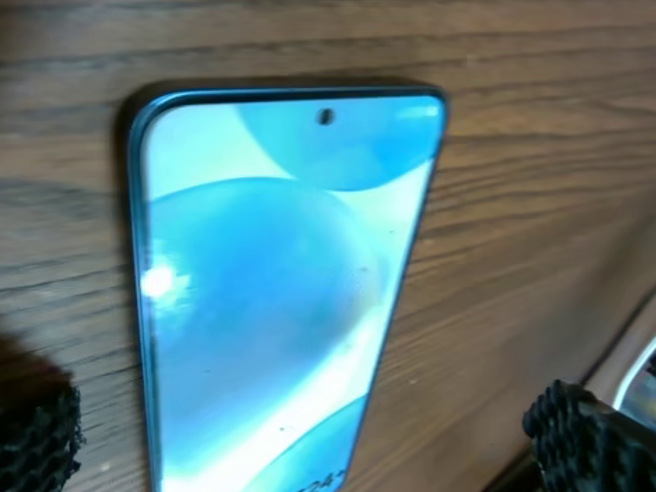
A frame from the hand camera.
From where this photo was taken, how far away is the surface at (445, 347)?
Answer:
Approx. 7.9in
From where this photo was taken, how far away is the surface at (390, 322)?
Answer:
Approx. 6.2in
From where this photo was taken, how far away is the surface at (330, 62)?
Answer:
Approx. 3.7in
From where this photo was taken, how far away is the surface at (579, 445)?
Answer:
Approx. 3.3in
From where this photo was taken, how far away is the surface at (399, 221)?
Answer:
Approx. 4.7in
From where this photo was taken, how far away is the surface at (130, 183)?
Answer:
Approx. 2.8in
